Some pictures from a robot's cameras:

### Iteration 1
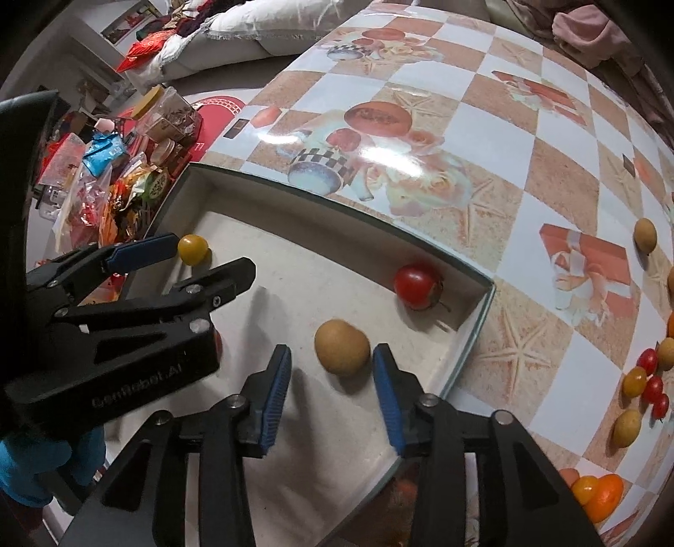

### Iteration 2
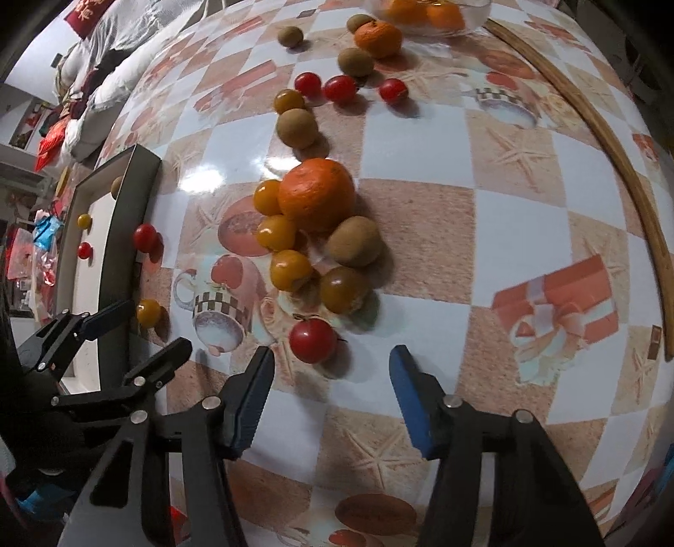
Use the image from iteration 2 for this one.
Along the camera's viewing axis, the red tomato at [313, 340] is 0.117 metres out.
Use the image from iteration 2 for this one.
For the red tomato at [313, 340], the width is 0.023 metres.
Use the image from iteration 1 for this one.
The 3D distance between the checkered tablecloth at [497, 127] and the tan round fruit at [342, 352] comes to 0.193 metres.
